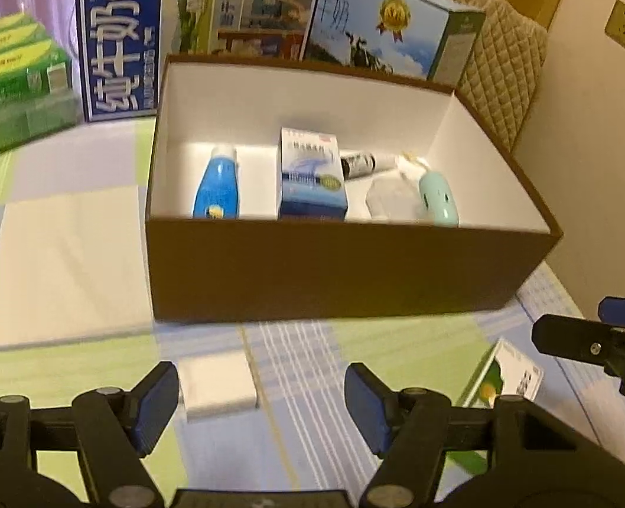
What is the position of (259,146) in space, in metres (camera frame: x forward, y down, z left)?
(0.512, -0.128, 0.062)

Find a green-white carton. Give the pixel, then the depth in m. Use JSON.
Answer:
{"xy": [501, 379], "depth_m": 0.335}

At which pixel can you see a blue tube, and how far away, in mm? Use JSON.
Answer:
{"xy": [217, 184], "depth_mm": 426}

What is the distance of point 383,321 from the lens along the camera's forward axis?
1.277 ft

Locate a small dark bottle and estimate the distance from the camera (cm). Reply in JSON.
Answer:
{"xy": [359, 165], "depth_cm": 50.0}

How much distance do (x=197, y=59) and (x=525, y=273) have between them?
1.259 ft

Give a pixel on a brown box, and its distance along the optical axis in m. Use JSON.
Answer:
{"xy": [332, 273], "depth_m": 0.322}

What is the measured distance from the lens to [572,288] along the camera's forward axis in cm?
93.8

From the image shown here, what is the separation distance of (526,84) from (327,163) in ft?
2.183

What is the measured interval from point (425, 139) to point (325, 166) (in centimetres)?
17.9

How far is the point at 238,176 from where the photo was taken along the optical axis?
47.1cm

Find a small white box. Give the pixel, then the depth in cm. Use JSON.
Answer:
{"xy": [218, 388], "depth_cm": 28.8}

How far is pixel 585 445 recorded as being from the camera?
0.223ft

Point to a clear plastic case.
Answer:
(386,199)

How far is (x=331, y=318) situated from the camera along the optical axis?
0.373 metres

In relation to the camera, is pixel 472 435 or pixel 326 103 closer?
pixel 472 435

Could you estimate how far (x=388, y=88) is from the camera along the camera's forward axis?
1.580 feet

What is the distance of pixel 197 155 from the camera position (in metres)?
0.478

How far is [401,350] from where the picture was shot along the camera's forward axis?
14.67 inches

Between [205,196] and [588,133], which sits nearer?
[205,196]

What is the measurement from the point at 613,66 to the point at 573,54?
4.27 inches

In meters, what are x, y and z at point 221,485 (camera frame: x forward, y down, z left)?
(0.264, 0.156, 0.058)

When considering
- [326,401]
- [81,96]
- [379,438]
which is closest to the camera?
[379,438]
